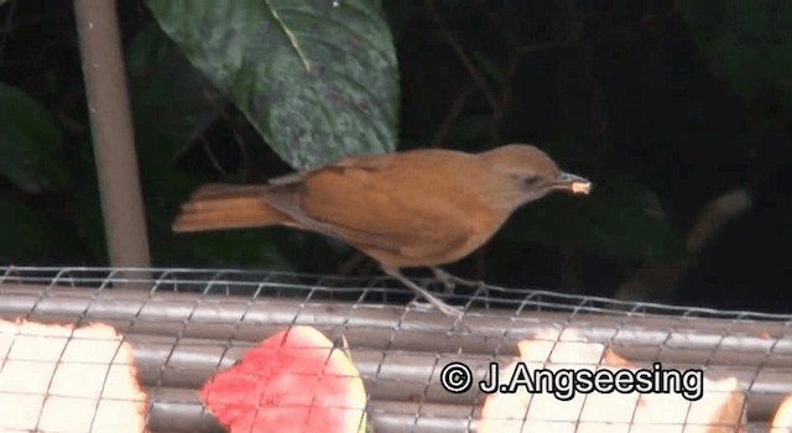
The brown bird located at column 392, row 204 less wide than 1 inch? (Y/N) N
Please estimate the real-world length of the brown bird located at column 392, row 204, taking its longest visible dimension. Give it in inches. 8.9 inches
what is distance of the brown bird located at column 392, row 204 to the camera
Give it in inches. 45.7 inches
